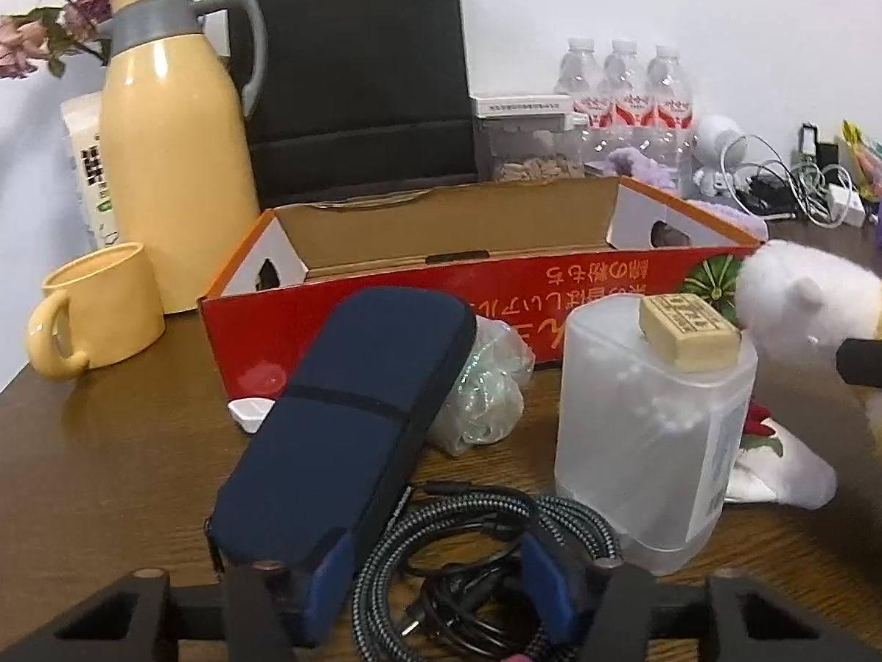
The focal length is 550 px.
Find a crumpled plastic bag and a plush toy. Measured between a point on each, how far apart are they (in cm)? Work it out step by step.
Crumpled plastic bag: at (485, 385), depth ≈ 24.0 cm
Plush toy: at (809, 296), depth ≈ 17.8 cm
Difference across the image ≈ 13.0 cm
Depth difference = 24.0 - 17.8 = 6.2 cm
Distance = sqrt(difference across the image^2 + depth difference^2) = sqrt(13.0^2 + 6.2^2) = 14.4 cm
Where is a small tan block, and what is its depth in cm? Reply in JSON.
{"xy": [687, 329], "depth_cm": 14.4}
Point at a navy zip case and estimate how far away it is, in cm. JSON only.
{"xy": [351, 422], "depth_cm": 20.4}
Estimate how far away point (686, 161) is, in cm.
65.9
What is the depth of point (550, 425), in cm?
26.5
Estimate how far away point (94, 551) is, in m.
0.212
